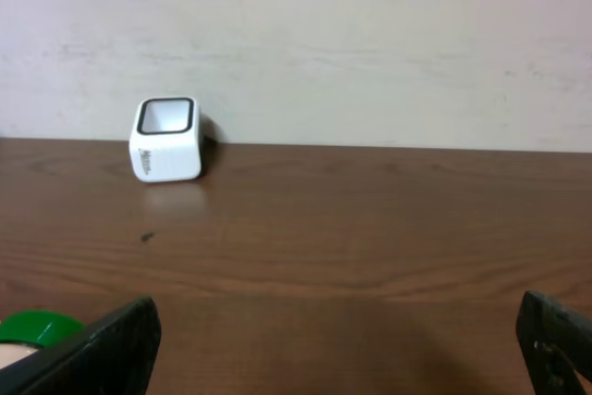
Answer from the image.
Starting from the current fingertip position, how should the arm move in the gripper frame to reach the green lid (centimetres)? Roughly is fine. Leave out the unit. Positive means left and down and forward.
(18, 9, 8)
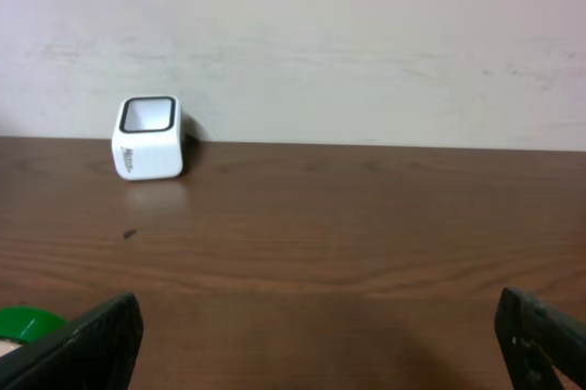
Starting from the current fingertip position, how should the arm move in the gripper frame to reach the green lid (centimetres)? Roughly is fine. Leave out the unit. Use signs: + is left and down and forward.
(18, 9, 8)
